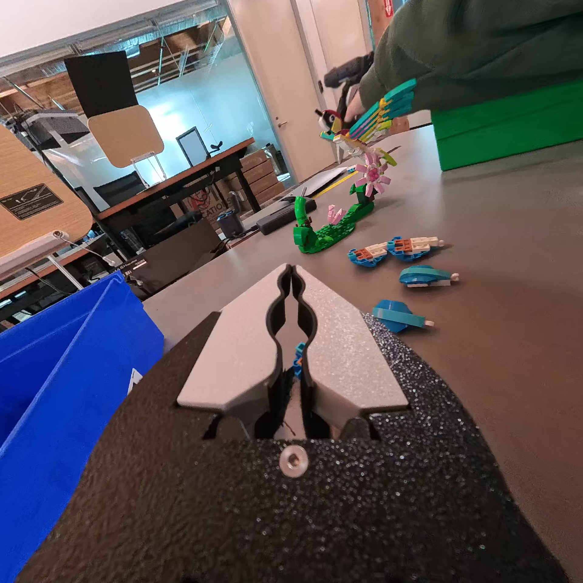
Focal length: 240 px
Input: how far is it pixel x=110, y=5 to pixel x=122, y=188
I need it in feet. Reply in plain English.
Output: Taking depth into account, pixel x=110, y=5 and pixel x=122, y=188 are 7.1 ft apart.
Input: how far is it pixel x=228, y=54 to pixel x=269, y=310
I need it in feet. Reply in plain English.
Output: Taking depth into account, pixel x=228, y=54 and pixel x=269, y=310 are 15.1 ft apart.
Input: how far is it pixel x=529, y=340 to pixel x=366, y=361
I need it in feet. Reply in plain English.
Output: Taking depth into account, pixel x=529, y=340 and pixel x=366, y=361 are 0.5 ft apart.
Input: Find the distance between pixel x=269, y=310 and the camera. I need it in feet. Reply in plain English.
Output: The distance from the camera to pixel x=269, y=310 comes out to 0.3 ft.
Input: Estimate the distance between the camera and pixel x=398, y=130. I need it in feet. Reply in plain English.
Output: Pixel x=398, y=130 is at a depth of 10.8 ft.
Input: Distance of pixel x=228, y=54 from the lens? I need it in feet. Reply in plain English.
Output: Pixel x=228, y=54 is at a depth of 10.8 ft.
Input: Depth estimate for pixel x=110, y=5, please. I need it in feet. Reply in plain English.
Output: From the viewpoint of this photo, pixel x=110, y=5 is 8.5 ft away.
